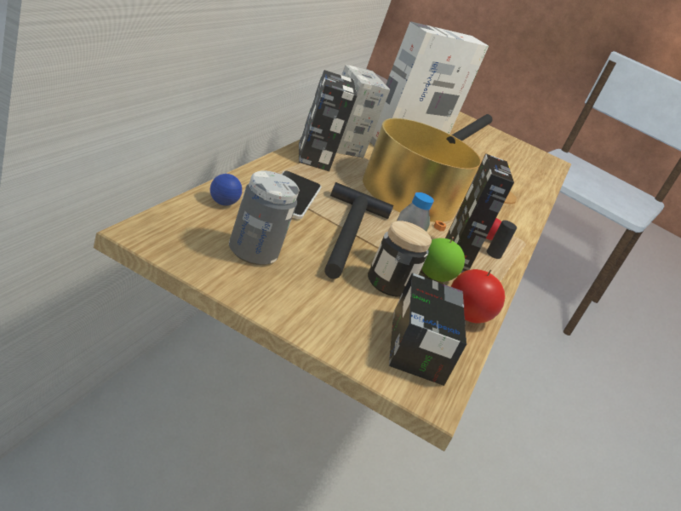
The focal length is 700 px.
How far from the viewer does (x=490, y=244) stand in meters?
1.253

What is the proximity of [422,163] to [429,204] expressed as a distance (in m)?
0.207

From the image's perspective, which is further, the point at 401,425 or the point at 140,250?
the point at 140,250

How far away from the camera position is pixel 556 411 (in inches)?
79.30

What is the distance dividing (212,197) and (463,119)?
1107mm

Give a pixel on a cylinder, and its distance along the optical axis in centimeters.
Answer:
(501, 239), 123.4 centimeters

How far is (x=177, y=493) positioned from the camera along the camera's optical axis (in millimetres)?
1349

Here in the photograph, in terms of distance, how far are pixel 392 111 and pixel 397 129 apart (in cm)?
12.6

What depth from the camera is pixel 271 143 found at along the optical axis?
5.661 feet

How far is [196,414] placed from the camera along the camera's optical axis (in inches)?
60.52

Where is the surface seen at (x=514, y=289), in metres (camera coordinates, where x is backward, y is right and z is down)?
(-1.182, 0.293, 0.057)

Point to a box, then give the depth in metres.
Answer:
[431, 77], 1.482 metres

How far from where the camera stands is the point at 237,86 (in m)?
1.417

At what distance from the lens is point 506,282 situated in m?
1.194

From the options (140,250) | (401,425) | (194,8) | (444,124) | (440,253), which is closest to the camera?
(401,425)

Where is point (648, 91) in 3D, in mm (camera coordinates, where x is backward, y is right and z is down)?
(-2459, 1079, -574)

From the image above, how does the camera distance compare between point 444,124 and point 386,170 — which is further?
point 444,124

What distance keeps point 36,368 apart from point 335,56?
1.075 meters

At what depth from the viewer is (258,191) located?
91.9 centimetres
